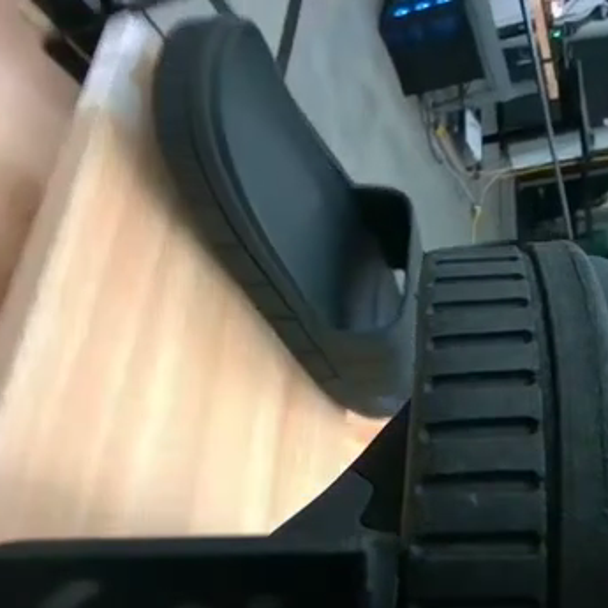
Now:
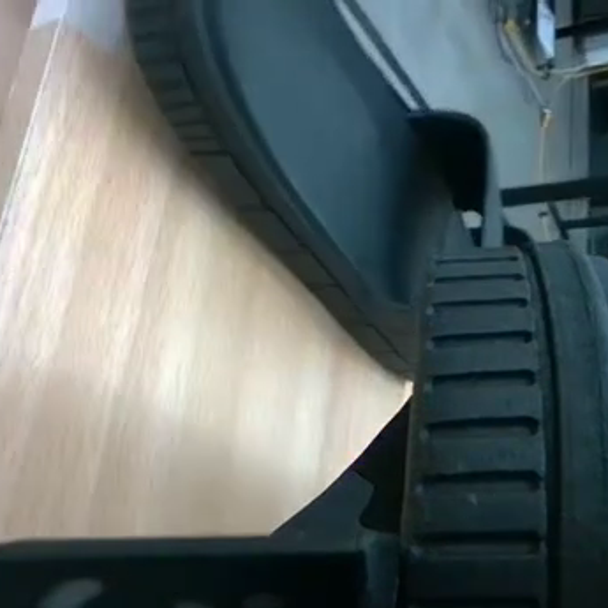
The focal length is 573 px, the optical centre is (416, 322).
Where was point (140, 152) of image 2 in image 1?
[148, 202]
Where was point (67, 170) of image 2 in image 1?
[99, 210]
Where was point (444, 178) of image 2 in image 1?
[379, 240]
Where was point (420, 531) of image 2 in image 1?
on the gripper
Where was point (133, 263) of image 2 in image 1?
[139, 283]
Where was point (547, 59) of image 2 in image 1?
[475, 161]
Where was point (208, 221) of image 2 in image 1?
[193, 258]
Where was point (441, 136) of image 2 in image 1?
[375, 207]
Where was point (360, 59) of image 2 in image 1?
[312, 145]
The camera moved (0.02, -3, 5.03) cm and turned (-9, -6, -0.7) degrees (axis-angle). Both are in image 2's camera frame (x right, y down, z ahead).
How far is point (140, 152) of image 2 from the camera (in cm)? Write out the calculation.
In image 1: (148, 202)
Lens distortion: small
Corrected for the turn = (148, 202) rotated by (9, 6, 0.7) degrees = (210, 108)
Disparity in x = 210 - 140 = 70 px
Pixels from centre = 210 - 416 = -206 px
Depth = (focal length · move right - pixels from centre · move ahead) / disparity = (573 · 0.02 - (-206) · 5.03) / 70 = (11.46 - (-1036.18)) / 70 = 1047.64 / 70 = 15.0 cm
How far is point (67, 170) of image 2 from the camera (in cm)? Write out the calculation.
In image 1: (99, 210)
Lens distortion: small
Corrected for the turn = (99, 210) rotated by (9, 6, 0.7) degrees = (164, 118)
Disparity in x = 164 - 67 = 97 px
Pixels from centre = 164 - 416 = -252 px
Depth = (focal length · move right - pixels from centre · move ahead) / disparity = (573 · 0.02 - (-252) · 5.03) / 97 = (11.46 - (-1267.56)) / 97 = 1279.02 / 97 = 13.2 cm
